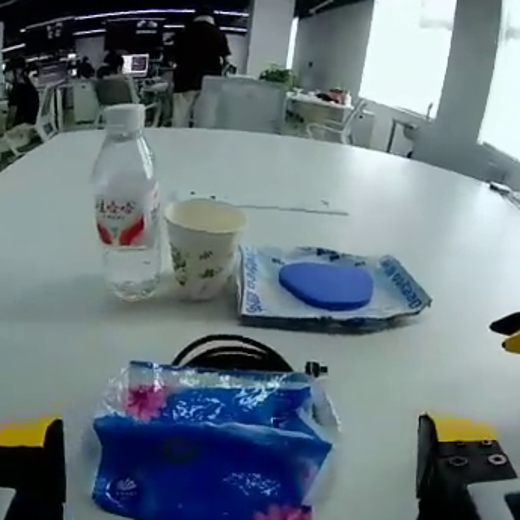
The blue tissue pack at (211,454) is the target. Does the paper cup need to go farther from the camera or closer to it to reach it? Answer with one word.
Closer.
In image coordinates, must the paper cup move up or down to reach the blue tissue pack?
Down.
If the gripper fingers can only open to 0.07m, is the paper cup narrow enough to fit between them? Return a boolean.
True
